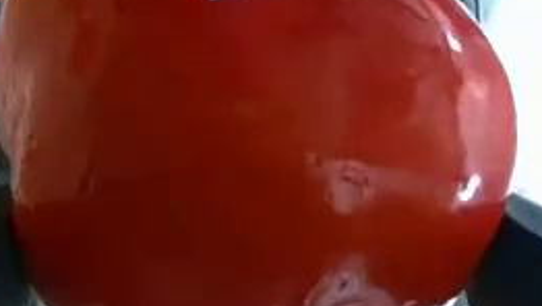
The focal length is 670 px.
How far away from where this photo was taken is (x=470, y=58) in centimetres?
9.8

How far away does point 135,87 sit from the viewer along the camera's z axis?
0.277ft

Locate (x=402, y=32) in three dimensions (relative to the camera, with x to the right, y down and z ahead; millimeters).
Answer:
(18, -17, 93)

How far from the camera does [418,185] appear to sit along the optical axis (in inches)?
3.49

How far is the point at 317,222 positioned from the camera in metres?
0.085

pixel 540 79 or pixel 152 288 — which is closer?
pixel 152 288

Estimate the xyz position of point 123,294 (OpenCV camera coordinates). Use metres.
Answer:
(-0.019, 0.018, 0.087)

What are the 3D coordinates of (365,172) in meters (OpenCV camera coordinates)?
(0.012, 0.002, 0.087)

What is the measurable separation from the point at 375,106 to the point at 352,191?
12mm

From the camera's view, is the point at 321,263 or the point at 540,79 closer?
the point at 321,263

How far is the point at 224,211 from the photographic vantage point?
0.275 feet

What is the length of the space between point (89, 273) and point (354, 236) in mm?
34

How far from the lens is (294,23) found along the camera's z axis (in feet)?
0.295

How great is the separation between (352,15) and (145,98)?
0.100 feet

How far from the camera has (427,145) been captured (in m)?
0.090

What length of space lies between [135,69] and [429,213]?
42 millimetres

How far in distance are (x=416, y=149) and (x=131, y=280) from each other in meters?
0.040

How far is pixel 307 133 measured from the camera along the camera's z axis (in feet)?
0.281

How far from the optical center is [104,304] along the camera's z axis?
0.088m

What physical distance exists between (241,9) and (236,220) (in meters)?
0.028
